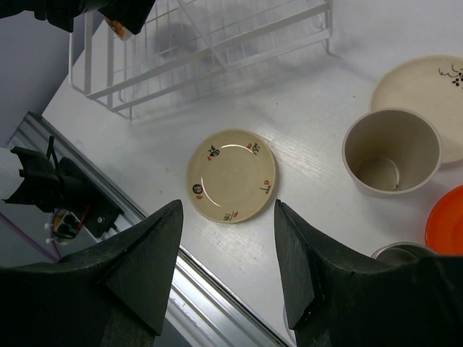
Q: Can you tell me which way the gripper should slide sideways to avoid the tall beige cup at [391, 146]?
A: left
Q: In the camera image, which side of the gripper is the orange plate at [444, 227] on: left or right?
A: right
Q: The direction from the tall beige cup at [391, 146] to the orange plate at [444, 227] in the image: down or up?
A: down
Q: Will moving the gripper forward by 5 inches overshoot the orange plate at [444, 227] at the fingertips?
A: Yes
